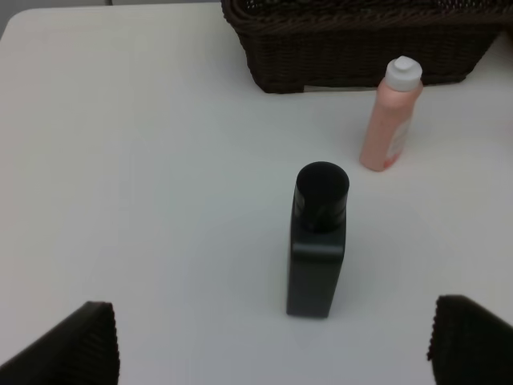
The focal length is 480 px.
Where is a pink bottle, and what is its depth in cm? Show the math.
Location: (399, 90)
Edges: (374, 108), (410, 120)
Span in the image = sqrt((410 - 374)^2 + (120 - 108)^2) = 38 px
Physical span ≈ 3.2 cm
Depth = focal length * physical span / span in the image = 480 * 3.2 / 38 = 40.4 cm
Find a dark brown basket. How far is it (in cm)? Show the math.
Location: (300, 43)
Edges: (243, 46), (488, 46)
Span in the image = 488 - 243 = 245 px
Physical span ≈ 24.3 cm
Depth = focal length * physical span / span in the image = 480 * 24.3 / 245 = 47.6 cm
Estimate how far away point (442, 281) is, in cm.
39.9
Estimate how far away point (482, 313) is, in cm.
10.6
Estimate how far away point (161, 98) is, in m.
0.533
